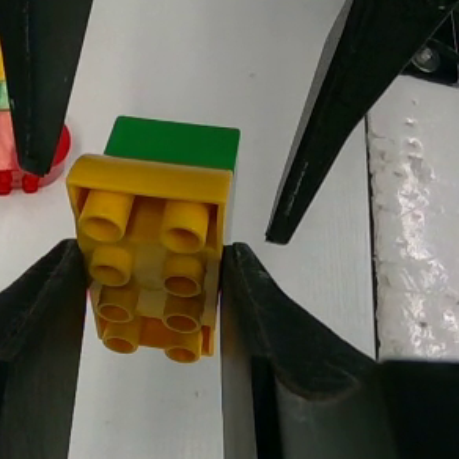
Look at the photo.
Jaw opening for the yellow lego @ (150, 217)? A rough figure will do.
0.03 m
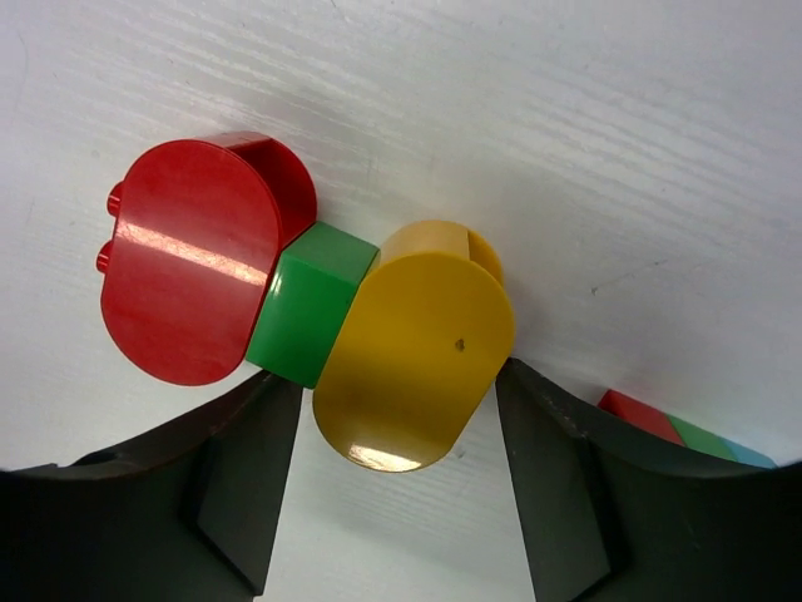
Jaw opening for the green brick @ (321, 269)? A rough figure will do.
0.02 m
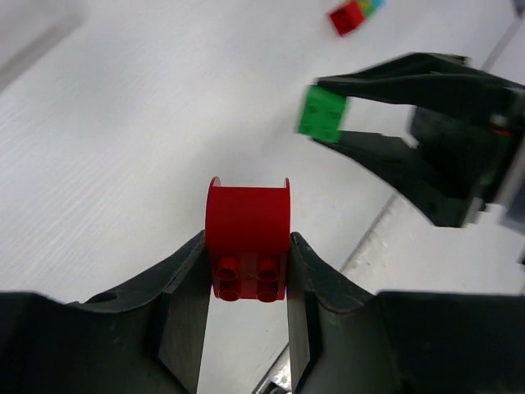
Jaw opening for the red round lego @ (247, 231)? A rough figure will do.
0.03 m
